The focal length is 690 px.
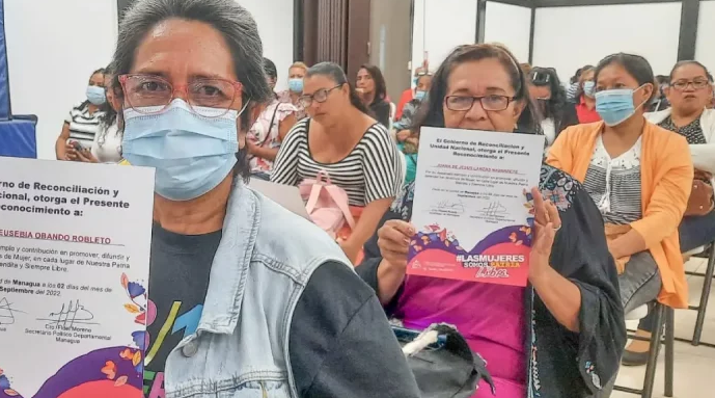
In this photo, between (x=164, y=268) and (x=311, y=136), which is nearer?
(x=164, y=268)

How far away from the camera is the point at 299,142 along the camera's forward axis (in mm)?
3007

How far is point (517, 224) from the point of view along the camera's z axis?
151cm

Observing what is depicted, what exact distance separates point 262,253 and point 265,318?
11cm

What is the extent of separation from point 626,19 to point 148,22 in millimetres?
13145

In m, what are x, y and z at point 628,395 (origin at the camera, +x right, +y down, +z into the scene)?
(1.28, 0.93, 3.31)

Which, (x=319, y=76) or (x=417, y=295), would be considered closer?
(x=417, y=295)

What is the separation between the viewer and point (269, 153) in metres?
4.02

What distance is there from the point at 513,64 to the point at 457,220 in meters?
0.52

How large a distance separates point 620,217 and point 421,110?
1.20 metres

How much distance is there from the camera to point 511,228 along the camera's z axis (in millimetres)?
1518

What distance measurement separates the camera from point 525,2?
13467 mm

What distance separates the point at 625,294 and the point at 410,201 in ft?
3.58

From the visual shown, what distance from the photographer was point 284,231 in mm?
1111

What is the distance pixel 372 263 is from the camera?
1.83 metres

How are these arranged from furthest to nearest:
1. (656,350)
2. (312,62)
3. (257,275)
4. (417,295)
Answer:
(312,62), (656,350), (417,295), (257,275)

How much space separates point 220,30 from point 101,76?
397 centimetres

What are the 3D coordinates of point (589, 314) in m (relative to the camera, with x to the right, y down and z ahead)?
(0.54, 0.27, 1.63)

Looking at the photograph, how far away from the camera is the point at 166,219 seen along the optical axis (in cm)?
116

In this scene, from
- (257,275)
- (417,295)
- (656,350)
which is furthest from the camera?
(656,350)

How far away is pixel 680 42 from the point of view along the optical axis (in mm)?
12178

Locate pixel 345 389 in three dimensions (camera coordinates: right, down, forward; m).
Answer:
(-0.02, 0.29, 1.04)

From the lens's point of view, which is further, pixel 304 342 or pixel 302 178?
pixel 302 178
